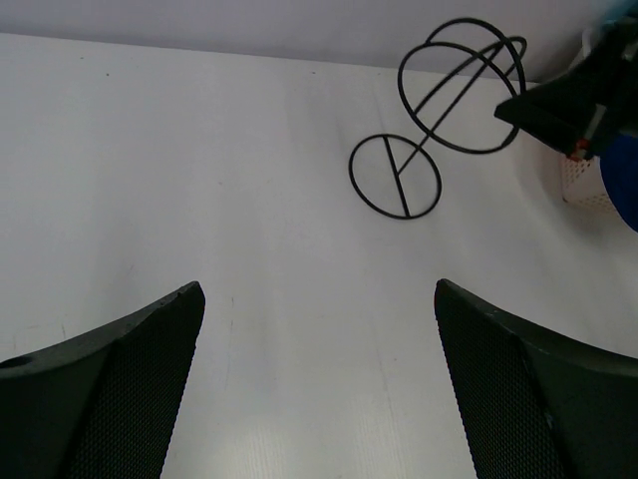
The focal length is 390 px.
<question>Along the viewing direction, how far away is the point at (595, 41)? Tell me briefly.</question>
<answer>0.657 m or so.</answer>
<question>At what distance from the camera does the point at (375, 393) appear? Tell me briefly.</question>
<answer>0.439 m or so.</answer>
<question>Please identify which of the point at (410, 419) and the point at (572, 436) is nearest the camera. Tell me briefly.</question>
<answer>The point at (572, 436), by the look of it.</answer>
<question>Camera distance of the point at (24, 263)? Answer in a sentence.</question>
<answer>It's roughly 0.397 m from the lens.</answer>
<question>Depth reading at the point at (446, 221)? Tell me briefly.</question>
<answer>0.560 m.</answer>
